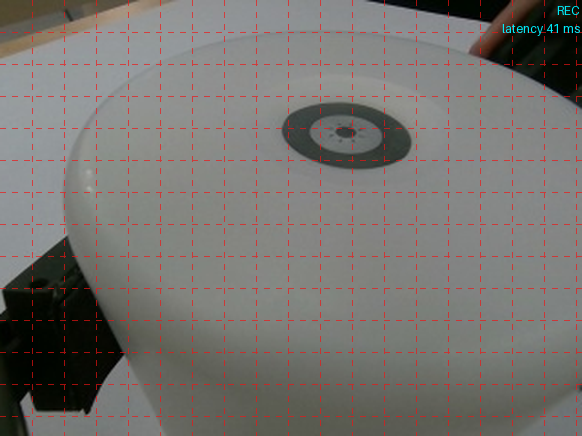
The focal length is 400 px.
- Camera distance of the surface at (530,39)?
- 143mm
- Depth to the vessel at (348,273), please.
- 45mm
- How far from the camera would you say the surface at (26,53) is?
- 362mm
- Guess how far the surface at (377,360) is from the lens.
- 40mm
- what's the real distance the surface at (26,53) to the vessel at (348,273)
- 439mm
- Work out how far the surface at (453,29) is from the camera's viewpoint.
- 424mm
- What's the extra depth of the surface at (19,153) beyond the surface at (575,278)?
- 208mm
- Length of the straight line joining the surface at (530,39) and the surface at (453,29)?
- 324mm
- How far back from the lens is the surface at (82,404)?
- 73mm
